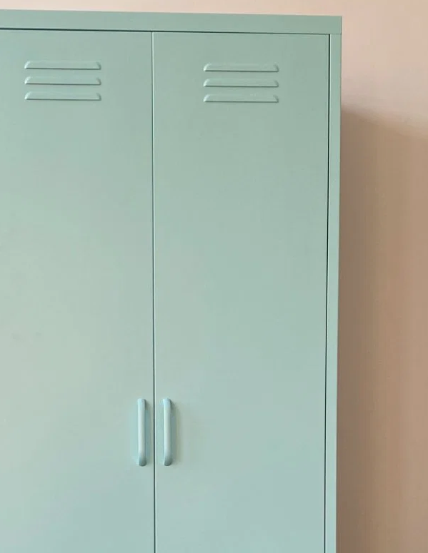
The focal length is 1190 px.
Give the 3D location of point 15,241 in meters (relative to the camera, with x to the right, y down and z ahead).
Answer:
(-0.53, -0.09, 3.14)

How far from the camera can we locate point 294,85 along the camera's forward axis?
320 centimetres

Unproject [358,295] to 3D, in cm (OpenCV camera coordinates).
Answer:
(46, 6, 383)

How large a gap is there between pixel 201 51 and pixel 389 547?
1.73 metres

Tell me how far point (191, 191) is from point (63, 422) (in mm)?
710

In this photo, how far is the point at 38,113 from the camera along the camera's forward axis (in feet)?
10.3

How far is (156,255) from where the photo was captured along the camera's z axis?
3.18 metres

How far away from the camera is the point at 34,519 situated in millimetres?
3155

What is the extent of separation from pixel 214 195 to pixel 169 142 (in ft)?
0.61

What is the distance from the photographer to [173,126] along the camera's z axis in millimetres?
3171

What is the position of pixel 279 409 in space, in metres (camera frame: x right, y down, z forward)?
(0.18, 0.36, 3.22)

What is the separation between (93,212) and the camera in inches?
124

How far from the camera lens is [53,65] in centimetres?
312

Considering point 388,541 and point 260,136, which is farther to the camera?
point 388,541

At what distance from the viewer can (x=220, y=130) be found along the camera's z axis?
125 inches

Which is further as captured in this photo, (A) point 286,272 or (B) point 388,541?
(B) point 388,541

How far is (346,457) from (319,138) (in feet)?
3.72

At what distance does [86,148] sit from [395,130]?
3.79 feet

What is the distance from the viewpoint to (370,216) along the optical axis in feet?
12.6

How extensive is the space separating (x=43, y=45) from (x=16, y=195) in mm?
401

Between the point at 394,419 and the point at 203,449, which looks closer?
the point at 203,449
